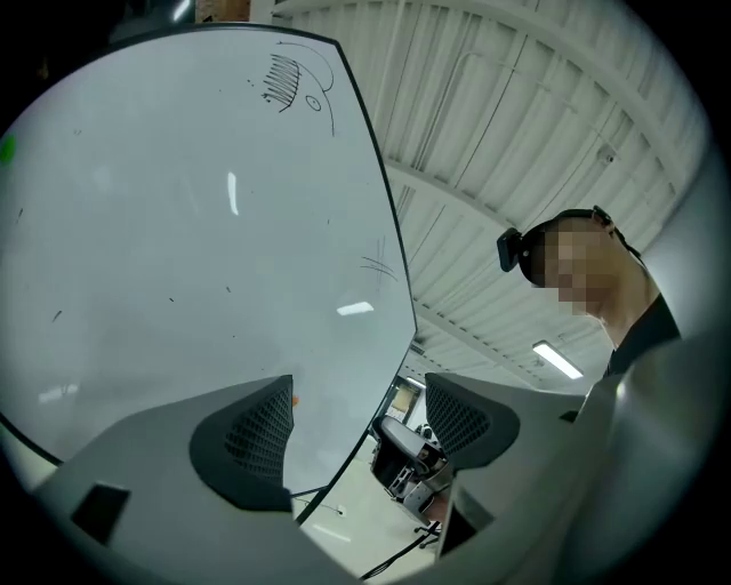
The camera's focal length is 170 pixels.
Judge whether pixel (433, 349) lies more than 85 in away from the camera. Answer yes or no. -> Yes
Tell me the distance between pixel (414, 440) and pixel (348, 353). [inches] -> ~10.2 in
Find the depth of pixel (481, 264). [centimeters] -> It's about 162.3 cm away.
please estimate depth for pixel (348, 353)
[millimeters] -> Its depth is about 428 mm.
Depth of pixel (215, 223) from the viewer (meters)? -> Close to 0.163 m.
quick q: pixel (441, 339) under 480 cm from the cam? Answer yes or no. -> Yes
